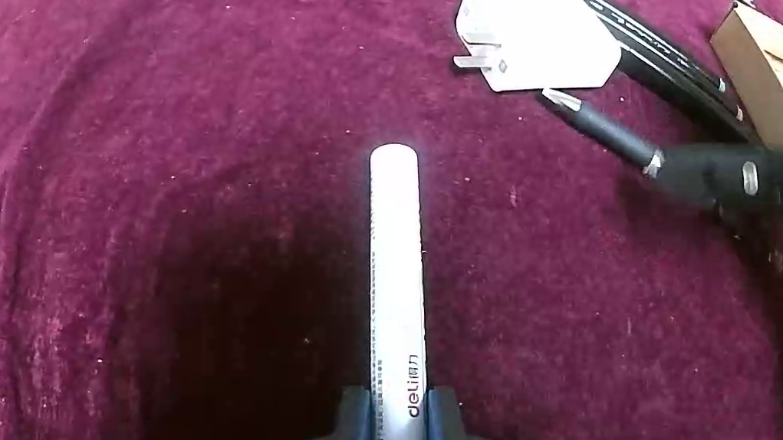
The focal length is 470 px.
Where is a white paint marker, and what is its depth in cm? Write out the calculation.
Location: (398, 309)
Opposite edges: (372, 392), (425, 392)
Apparent size = 425 - 372 = 53 px
True size ~ 1.4 cm
Distance from the camera = focal length * true size / apparent size = 470 * 1.4 / 53 = 12.4 cm
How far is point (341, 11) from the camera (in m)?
0.181
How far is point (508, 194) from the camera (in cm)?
16.1
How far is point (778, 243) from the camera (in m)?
0.188
